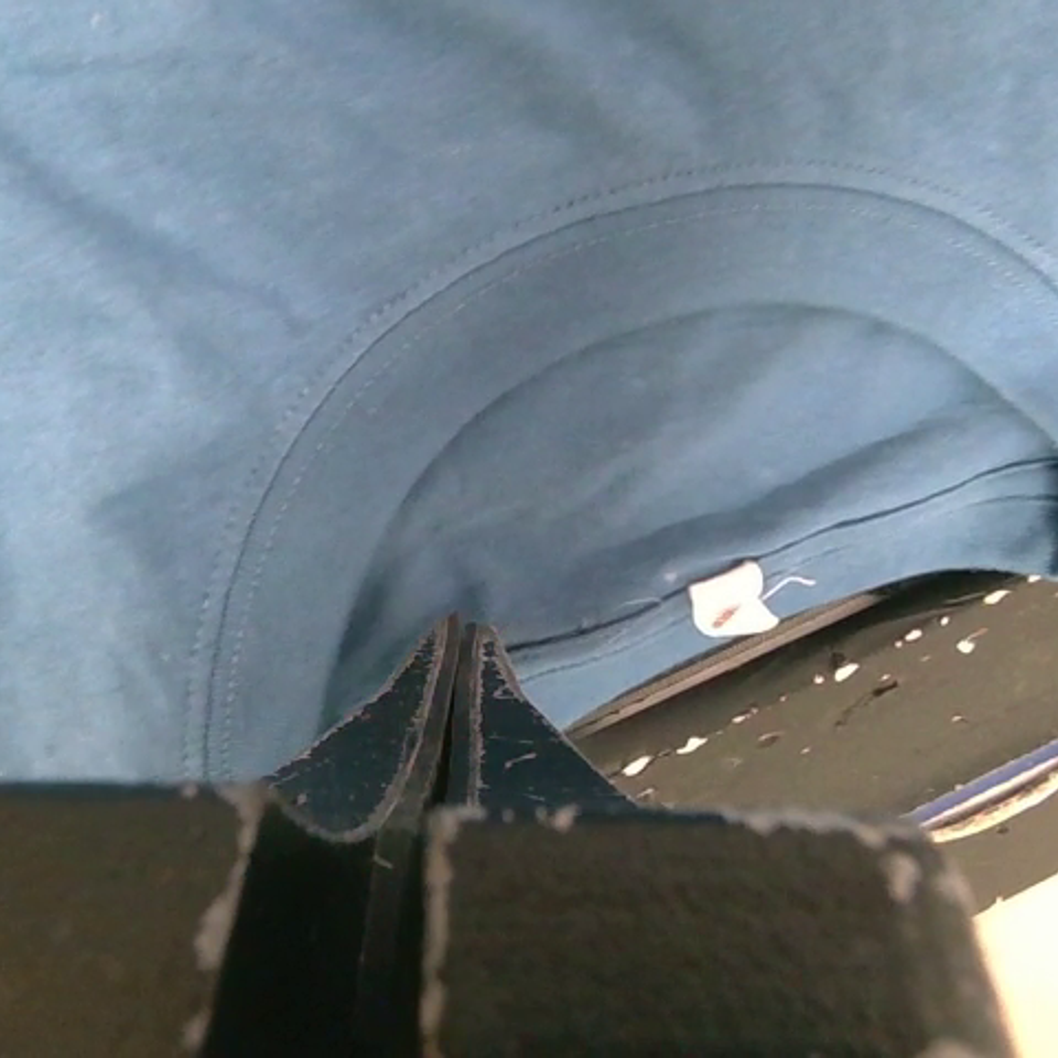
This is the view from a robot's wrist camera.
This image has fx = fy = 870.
Along the viewing direction, how far away is the small white label at pixel [730, 607]?
Options: 158 mm | 80 mm
Answer: 158 mm
How broad is the small white label at pixel [730, 607]?
Answer: 13 mm.
Can you measure the clothing at pixel [245, 340] to the small white label at pixel [730, 607]?
Options: 96 mm | 56 mm
Answer: 96 mm
